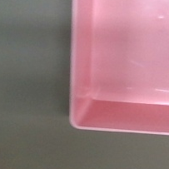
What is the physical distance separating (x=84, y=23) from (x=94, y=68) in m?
0.096

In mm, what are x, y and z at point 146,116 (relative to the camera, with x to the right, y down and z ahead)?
(99, 51, 514)

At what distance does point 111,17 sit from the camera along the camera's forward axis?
527 millimetres

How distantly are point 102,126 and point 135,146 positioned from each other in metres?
0.133

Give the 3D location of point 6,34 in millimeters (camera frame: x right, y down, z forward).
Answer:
(-128, -85, 573)

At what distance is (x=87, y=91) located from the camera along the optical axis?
0.551m

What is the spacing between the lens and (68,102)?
1.927ft

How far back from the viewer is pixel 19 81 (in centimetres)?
59.4

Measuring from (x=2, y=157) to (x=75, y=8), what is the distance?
13.50 inches

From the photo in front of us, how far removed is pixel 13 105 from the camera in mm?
610

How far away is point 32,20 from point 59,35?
50 millimetres

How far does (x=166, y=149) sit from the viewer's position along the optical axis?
576 millimetres

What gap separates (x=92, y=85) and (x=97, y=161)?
0.148m

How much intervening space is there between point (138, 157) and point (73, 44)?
0.853 feet

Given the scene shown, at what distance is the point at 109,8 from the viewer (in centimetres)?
52.3

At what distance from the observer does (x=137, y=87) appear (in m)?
0.554

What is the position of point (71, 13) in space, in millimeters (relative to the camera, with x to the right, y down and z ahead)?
(-21, -117, 539)

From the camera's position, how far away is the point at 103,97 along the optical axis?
0.571 meters
